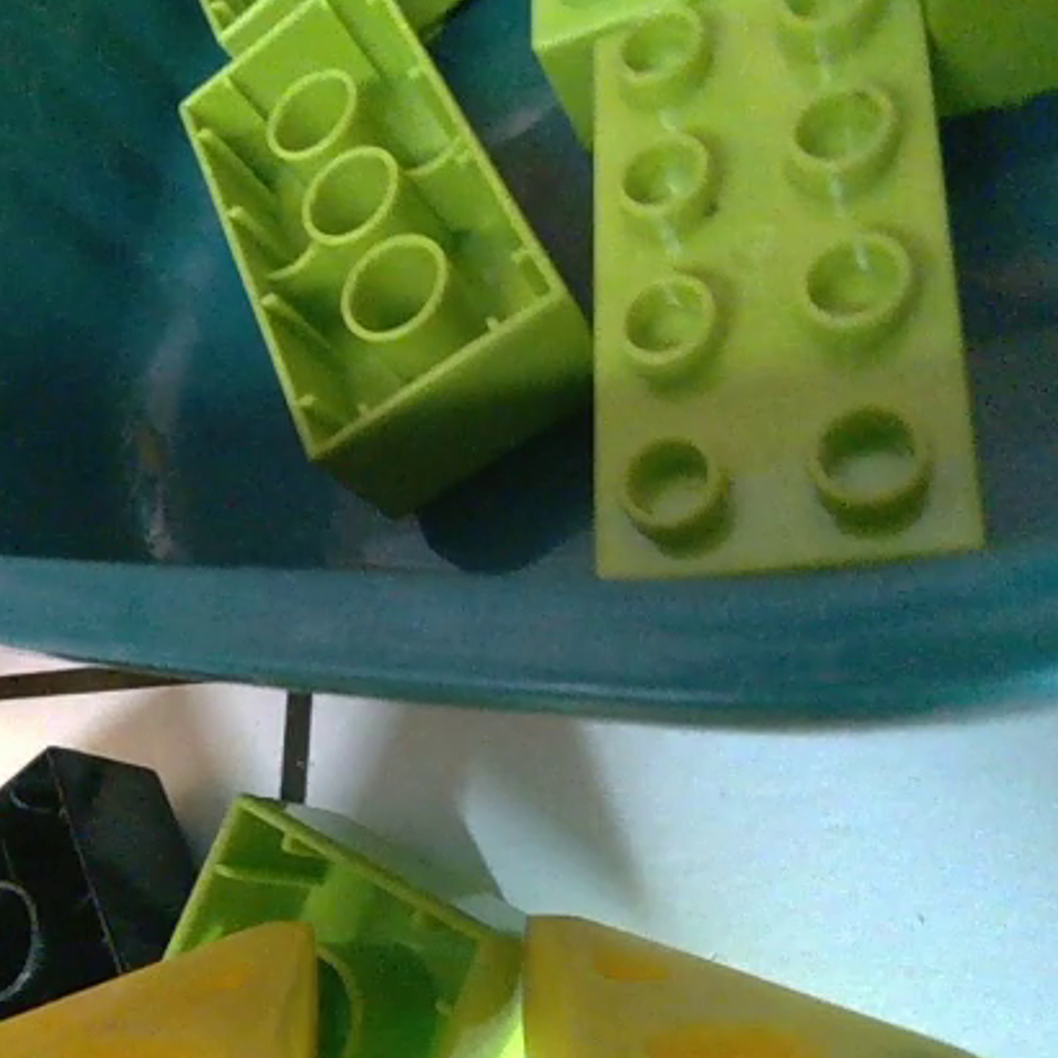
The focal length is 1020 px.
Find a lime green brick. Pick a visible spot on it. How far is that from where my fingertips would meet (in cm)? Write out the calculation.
Where the fingertips would meet: at (419, 978), depth ≈ 9.3 cm
Lime green brick: at (785, 403), depth ≈ 8.9 cm
Ahead = object depth - fingertip depth = 8.9 - 9.3 = -0.4 cm
Right of the fingertips ≈ 3.2 cm
Down from the fingertips ≈ -5.2 cm
Straight-line distance = √(ahead² + right² + down²) = √((-0.4)² + 3.2² + (-5.2)²) = 6.1 cm
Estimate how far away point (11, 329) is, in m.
0.137
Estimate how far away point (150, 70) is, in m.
0.156
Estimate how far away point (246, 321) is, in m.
0.150
